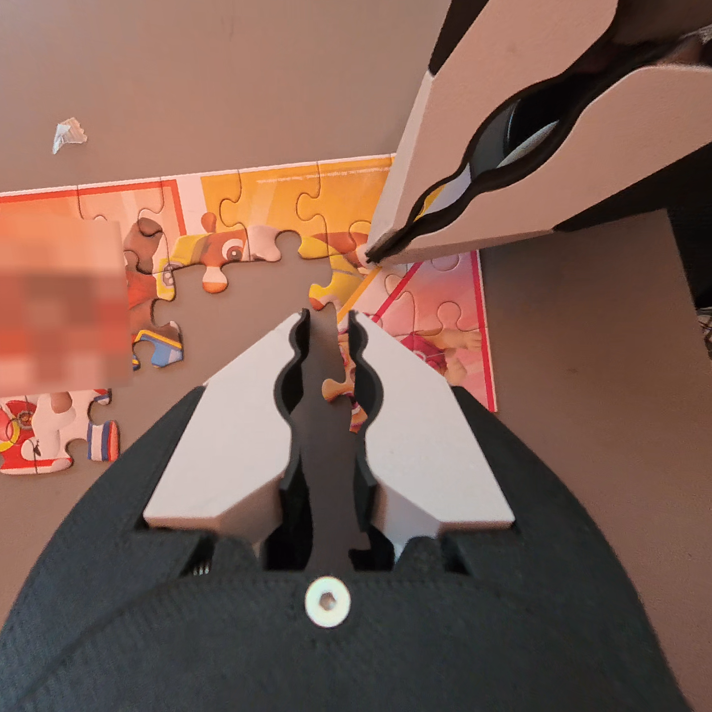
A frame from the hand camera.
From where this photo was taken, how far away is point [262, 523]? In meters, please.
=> 0.069 metres from the camera.
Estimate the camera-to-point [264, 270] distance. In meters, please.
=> It's roughly 0.152 metres from the lens.
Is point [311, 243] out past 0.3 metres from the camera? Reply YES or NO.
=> NO
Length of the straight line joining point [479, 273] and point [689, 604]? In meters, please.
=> Estimated: 0.180 metres.
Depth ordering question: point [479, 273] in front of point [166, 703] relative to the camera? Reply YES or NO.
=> NO
